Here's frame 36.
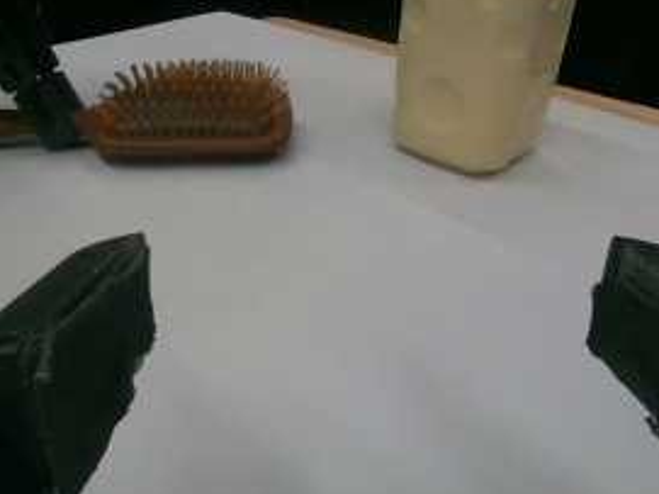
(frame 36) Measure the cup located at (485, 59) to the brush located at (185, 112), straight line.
about 7.0 inches
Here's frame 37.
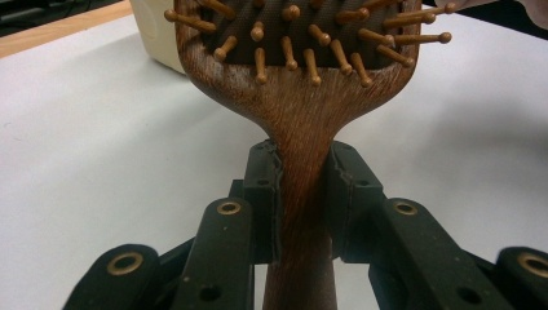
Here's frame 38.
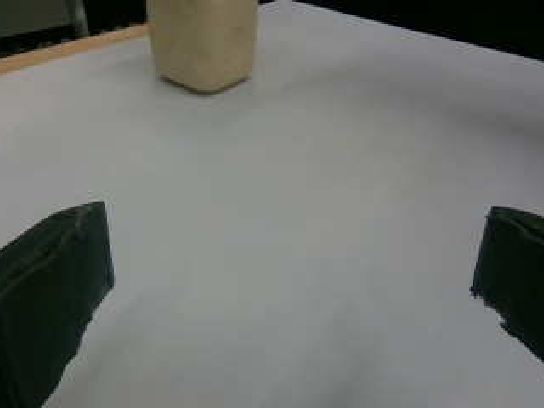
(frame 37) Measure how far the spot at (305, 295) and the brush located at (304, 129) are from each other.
about 2.0 inches
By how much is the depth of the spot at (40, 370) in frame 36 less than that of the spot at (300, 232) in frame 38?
6.4 inches
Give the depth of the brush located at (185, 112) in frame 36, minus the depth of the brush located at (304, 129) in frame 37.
9.3 inches
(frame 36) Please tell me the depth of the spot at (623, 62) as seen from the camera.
about 61.6 inches
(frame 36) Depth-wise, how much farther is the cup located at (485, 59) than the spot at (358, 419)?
about 3.9 inches
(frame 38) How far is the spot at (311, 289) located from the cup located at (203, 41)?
about 9.2 inches
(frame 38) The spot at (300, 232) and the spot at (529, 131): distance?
about 10.6 inches
